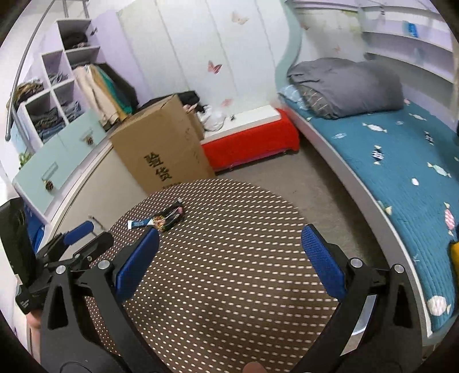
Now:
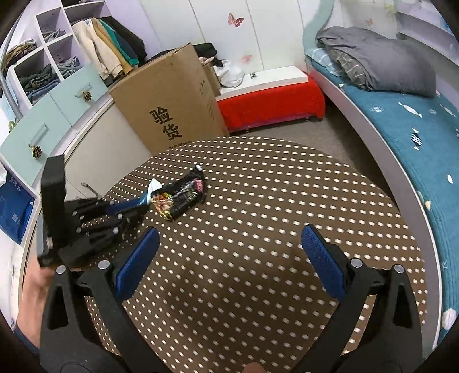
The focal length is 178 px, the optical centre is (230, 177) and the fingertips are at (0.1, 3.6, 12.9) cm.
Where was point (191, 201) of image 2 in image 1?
[176, 219]
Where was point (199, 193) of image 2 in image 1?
[180, 214]
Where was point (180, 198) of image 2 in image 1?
[169, 218]
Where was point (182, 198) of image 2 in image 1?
[170, 218]
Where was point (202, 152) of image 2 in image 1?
[191, 191]
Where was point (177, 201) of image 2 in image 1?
[167, 220]
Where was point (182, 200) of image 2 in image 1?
[170, 219]
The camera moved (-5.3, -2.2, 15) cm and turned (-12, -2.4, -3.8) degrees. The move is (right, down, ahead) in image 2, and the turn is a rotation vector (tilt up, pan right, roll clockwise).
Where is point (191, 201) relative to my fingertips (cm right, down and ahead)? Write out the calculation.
Match in image 1: (176, 219)
Lens distortion: too large to triangulate
Depth ≈ 21.2 cm
Right of the camera = (x - centre x) · depth / focal length = (191 - 230) · 21.2 / 178 = -4.6 cm
Down from the camera = (y - centre y) · depth / focal length = (201 - 177) · 21.2 / 178 = 2.9 cm
From the fingertips = (right, down, depth) - fingertips = (-4.6, 2.9, 21.2) - (0.1, 3.6, 12.9) = (-4.7, -0.7, 8.3) cm
Would the fingertips close on that exact spot? no
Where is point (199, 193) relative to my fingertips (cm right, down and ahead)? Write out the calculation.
Match in image 1: (180, 214)
Lens distortion: too large to triangulate
Depth ≈ 21.4 cm
Right of the camera = (x - centre x) · depth / focal length = (199 - 230) · 21.4 / 178 = -3.7 cm
Down from the camera = (y - centre y) · depth / focal length = (193 - 177) · 21.4 / 178 = 1.9 cm
From the fingertips = (right, down, depth) - fingertips = (-3.7, 1.9, 21.4) - (0.1, 3.6, 12.9) = (-3.8, -1.7, 8.5) cm
Would the fingertips close on that exact spot? no
